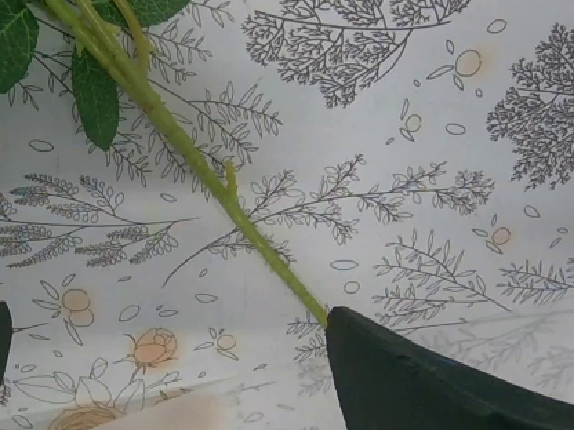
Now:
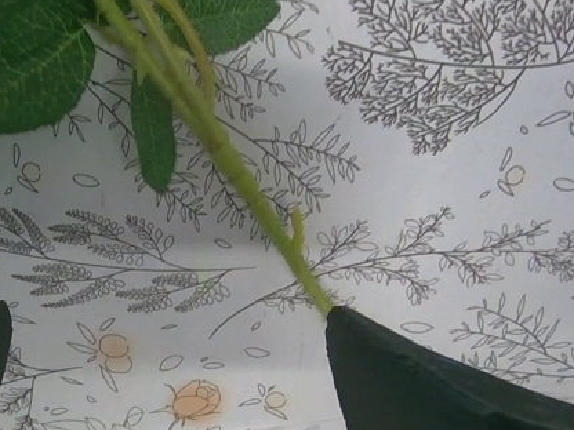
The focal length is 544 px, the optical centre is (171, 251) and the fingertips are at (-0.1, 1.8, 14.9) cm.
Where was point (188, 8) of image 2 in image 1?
out of view
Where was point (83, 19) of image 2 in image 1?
out of view
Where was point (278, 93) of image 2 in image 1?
[206, 58]
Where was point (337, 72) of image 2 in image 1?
[255, 38]
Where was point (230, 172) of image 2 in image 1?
[164, 131]
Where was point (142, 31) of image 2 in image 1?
[77, 9]
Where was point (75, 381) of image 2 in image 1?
[42, 337]
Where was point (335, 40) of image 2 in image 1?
[252, 10]
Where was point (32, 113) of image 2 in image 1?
out of view
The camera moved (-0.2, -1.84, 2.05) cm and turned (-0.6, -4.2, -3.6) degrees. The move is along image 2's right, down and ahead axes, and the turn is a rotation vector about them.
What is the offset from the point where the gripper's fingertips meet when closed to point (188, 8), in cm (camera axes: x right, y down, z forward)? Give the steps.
Match in image 1: out of view, so can't triangulate
Depth ≈ 14.1 cm
Right of the camera = (x - centre x) × depth / focal length = (188 - 171) × 14.1 / 544 = 0.4 cm
Down from the camera = (y - centre y) × depth / focal length = (8 - 251) × 14.1 / 544 = -6.3 cm
From the fingertips = (right, down, depth) - fingertips = (0.4, -6.3, 14.1) - (-0.1, 1.8, 14.9) = (0.5, -8.1, -0.8) cm
Between the fingers? no
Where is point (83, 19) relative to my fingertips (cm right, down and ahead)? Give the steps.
Match in image 1: out of view, so can't triangulate
Depth ≈ 13.4 cm
Right of the camera = (x - centre x) × depth / focal length = (83 - 171) × 13.4 / 544 = -2.2 cm
Down from the camera = (y - centre y) × depth / focal length = (19 - 251) × 13.4 / 544 = -5.7 cm
From the fingertips = (right, down, depth) - fingertips = (-2.2, -5.7, 13.4) - (-0.1, 1.8, 14.9) = (-2.1, -7.5, -1.5) cm
Between the fingers? no
